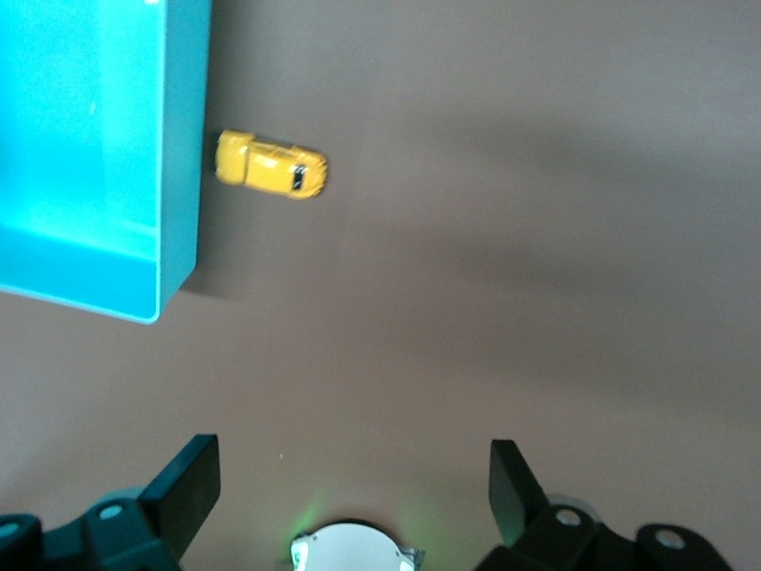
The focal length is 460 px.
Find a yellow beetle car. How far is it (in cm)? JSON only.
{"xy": [291, 171], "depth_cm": 43.3}
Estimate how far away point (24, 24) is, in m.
0.41
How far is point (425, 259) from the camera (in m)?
0.49
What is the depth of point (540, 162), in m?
0.44
